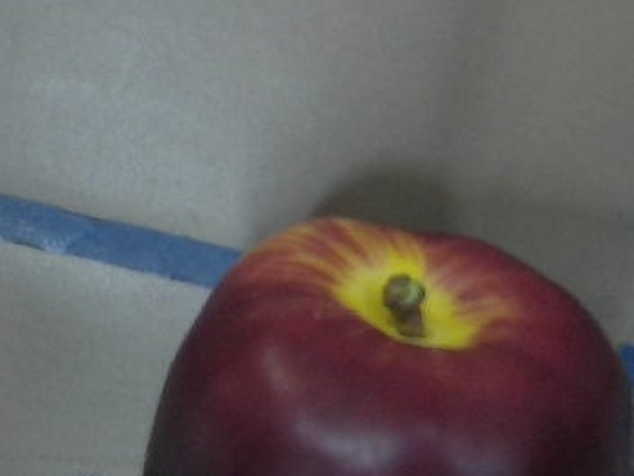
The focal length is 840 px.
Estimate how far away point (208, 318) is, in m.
0.138
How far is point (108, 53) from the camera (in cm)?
15.9
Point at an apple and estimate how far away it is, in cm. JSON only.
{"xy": [389, 439], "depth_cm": 11.3}
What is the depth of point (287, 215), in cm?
16.3
